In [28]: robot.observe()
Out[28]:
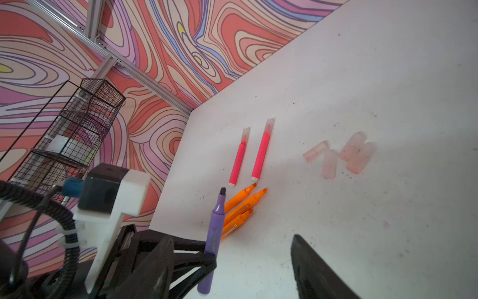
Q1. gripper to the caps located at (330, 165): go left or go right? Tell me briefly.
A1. From what I can see, right.

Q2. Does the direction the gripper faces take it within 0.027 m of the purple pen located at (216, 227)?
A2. no

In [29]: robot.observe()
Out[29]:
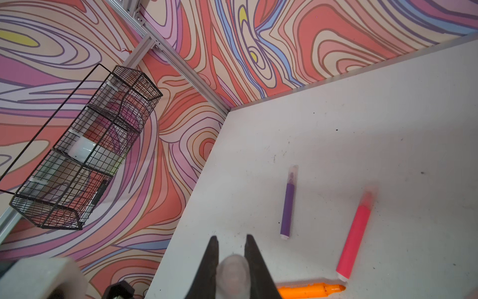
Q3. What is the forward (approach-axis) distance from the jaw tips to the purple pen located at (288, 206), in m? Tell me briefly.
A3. About 0.177 m.

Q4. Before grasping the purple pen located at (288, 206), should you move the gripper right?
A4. yes

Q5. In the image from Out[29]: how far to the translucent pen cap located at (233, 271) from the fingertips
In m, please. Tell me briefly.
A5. It measures 0.028 m.

